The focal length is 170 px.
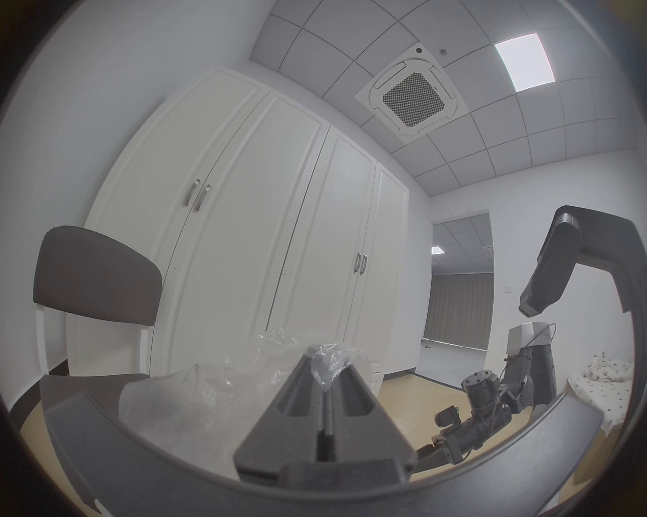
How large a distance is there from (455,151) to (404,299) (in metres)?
2.071

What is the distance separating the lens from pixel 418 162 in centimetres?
215.6

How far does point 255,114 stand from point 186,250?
27.27 inches

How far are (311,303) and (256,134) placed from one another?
2.608ft

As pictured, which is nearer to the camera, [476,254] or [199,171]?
[199,171]

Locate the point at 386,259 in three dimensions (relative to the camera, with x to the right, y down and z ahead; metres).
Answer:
(0.385, 0.003, 1.033)

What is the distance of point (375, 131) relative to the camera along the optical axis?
6.266 ft

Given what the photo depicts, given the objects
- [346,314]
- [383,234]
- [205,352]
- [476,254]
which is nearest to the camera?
[205,352]

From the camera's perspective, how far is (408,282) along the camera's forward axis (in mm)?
2130

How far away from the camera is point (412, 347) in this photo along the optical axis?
212.1 centimetres

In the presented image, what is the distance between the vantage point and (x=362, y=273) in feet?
3.011

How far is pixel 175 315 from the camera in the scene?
464mm

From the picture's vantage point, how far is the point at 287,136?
0.736 meters

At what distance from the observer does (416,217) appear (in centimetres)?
238.3

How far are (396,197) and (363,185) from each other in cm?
33.5

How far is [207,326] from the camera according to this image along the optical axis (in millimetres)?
519

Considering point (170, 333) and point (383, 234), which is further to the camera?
point (383, 234)

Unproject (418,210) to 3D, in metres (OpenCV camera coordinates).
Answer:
(1.463, -0.757, 2.444)

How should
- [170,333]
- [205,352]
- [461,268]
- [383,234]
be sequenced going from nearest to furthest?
[170,333] → [205,352] → [383,234] → [461,268]

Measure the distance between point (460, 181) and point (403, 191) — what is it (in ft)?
6.288

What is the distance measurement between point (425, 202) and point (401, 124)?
56.28 inches

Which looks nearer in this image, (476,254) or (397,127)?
(397,127)

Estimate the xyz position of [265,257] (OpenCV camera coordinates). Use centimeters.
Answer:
(-22.1, -0.7, 65.5)
